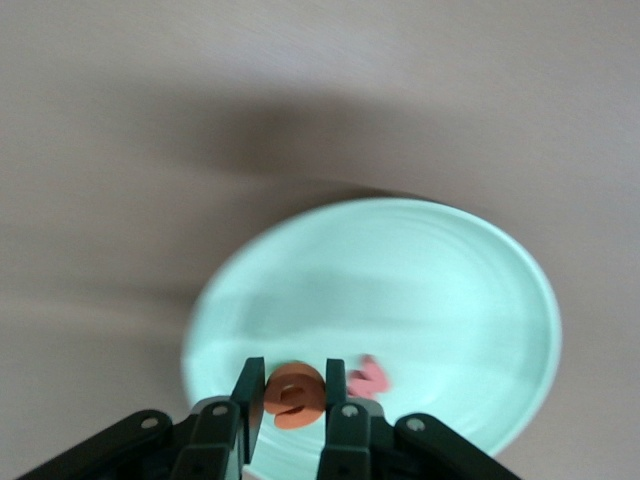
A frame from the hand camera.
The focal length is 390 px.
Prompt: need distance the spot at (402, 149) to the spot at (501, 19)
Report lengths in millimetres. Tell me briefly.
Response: About 69 millimeters, straight-line.

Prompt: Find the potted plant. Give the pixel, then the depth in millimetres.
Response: I'd need a view that shows the potted plant, and this one doesn't.

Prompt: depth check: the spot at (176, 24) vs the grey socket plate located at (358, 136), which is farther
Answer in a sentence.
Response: I can't find the grey socket plate in this picture.

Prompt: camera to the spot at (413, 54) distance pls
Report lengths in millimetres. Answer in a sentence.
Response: It's about 173 millimeters away.

